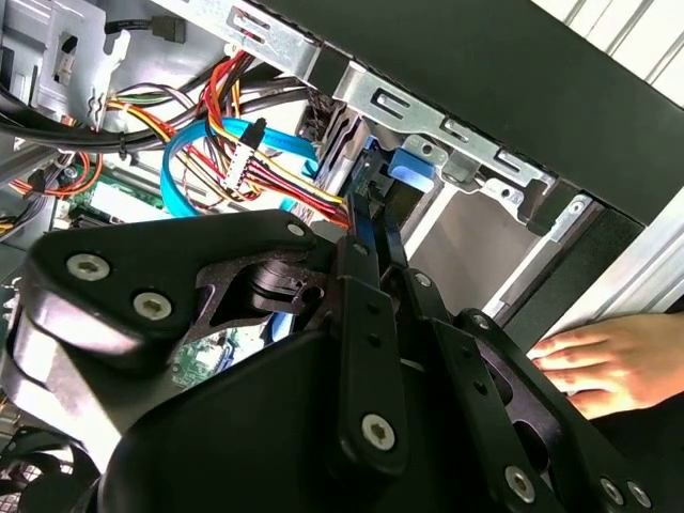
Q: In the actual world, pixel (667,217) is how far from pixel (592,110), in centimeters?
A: 29.7 centimeters.
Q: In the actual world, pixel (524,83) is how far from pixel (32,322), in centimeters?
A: 13.6 centimeters.
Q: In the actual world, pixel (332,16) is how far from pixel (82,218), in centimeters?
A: 26.7 centimeters.
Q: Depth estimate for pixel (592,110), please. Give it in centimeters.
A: 13.2 centimeters.
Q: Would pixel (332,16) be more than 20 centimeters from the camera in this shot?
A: No.
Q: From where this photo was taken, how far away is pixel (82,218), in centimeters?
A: 30.4 centimeters.
